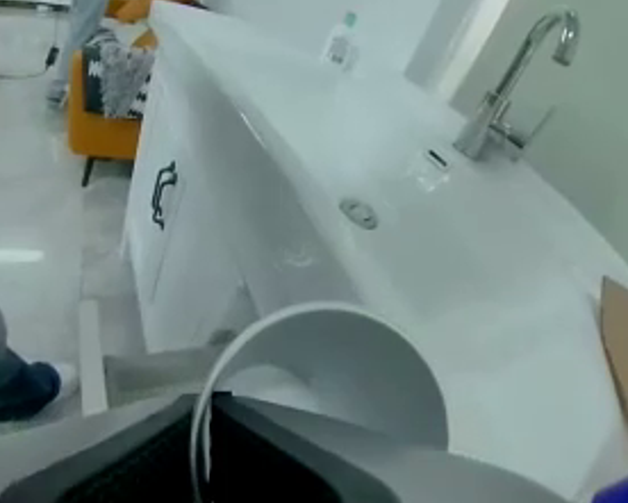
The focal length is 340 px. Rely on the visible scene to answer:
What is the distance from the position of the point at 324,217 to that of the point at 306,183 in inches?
1.31

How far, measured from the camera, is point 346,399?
0.460 feet

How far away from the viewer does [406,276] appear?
1.493ft

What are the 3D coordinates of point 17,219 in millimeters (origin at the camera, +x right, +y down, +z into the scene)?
(-975, -95, 840)

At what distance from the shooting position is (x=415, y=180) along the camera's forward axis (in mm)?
533

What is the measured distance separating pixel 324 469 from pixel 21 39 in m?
3.116

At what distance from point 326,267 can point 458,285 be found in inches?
12.28

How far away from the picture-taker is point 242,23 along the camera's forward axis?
2.117 feet

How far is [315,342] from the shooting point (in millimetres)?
129

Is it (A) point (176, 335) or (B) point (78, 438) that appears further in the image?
(A) point (176, 335)

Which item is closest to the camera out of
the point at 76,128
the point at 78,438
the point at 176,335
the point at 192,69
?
the point at 78,438

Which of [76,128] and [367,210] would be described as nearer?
[367,210]

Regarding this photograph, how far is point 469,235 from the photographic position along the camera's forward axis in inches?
18.45

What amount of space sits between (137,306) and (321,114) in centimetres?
75.3

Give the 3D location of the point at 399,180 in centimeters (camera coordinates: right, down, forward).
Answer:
(13.5, -10.8, 53.8)

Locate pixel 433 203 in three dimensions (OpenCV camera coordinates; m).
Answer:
(0.176, -0.068, 0.506)

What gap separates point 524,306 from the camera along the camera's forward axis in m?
0.397

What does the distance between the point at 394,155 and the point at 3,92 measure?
6.507 ft

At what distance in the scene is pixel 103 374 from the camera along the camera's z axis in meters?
0.202

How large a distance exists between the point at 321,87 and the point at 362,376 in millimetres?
553

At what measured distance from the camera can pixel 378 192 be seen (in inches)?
20.88

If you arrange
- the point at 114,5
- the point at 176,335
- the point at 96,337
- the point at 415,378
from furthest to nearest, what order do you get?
the point at 114,5 → the point at 176,335 → the point at 96,337 → the point at 415,378

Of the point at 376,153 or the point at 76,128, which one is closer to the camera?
the point at 376,153
